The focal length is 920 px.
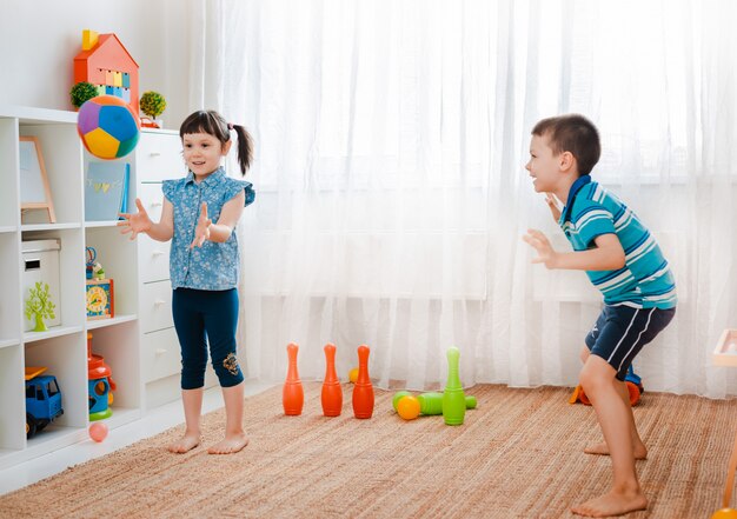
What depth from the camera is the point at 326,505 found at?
6.93 feet

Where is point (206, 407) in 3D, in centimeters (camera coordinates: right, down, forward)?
(-57, 52, 324)

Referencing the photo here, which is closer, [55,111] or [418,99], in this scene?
[55,111]

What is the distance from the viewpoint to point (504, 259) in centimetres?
340

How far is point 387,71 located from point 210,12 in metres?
0.80

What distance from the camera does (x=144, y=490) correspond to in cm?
226

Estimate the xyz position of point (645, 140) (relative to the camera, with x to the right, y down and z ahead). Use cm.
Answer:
(98, -42, 325)

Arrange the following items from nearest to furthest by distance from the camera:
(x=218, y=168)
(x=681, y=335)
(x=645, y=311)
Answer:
1. (x=645, y=311)
2. (x=218, y=168)
3. (x=681, y=335)

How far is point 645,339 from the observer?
2.15 meters

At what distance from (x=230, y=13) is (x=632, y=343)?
225cm

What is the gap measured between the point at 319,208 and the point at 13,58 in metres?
1.23

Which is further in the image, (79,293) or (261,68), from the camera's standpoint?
(261,68)

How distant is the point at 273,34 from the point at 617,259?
2036 mm

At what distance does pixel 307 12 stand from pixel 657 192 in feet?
4.87

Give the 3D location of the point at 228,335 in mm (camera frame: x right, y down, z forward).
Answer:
(-397, 218, 2621)

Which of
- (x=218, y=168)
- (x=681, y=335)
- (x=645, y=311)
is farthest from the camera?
(x=681, y=335)

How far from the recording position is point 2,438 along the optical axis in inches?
104

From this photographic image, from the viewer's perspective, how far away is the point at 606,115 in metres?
3.27

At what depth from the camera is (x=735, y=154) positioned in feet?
10.4

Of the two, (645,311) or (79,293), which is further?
(79,293)

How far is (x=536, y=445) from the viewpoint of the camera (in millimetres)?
2633

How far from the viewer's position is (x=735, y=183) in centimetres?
318

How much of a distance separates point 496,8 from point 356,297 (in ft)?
3.95
